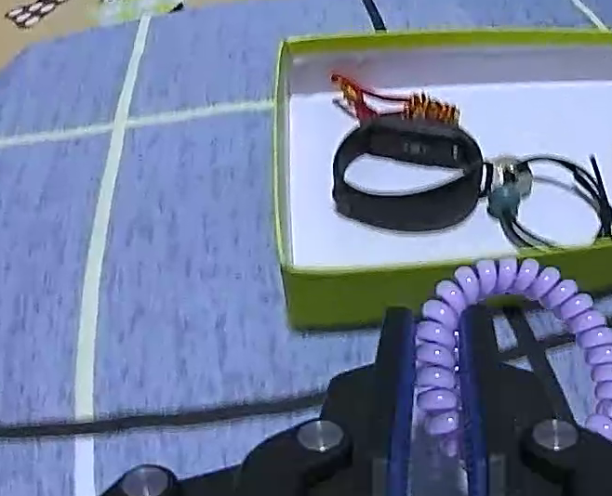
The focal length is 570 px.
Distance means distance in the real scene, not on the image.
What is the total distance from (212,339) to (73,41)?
0.880 ft

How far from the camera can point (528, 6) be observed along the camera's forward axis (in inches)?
14.01

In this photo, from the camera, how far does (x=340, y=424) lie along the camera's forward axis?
0.083 m

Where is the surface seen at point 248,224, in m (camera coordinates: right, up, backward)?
(-0.024, 0.009, -0.239)

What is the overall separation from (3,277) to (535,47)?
11.42 inches

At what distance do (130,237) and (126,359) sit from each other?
0.060 meters

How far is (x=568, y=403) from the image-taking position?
171 mm

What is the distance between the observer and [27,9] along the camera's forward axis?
1.837 feet

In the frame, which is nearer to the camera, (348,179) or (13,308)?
(13,308)

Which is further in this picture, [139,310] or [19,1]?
[19,1]

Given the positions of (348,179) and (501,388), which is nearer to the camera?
(501,388)

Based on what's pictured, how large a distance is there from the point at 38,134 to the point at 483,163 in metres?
0.235

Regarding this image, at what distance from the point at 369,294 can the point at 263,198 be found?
0.270ft

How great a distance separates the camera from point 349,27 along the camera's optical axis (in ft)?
1.127

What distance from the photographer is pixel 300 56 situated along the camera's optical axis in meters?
0.281

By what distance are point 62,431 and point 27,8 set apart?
0.554 meters

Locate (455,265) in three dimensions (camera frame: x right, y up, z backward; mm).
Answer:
(46, -6, -175)

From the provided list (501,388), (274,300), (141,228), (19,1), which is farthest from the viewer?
(19,1)

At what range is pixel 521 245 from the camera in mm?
214

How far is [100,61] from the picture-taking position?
338 mm

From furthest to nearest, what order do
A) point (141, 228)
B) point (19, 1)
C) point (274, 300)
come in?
point (19, 1), point (141, 228), point (274, 300)

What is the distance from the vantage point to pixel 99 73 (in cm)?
32.8

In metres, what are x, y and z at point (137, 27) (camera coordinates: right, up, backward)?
(-0.123, 0.146, -0.365)
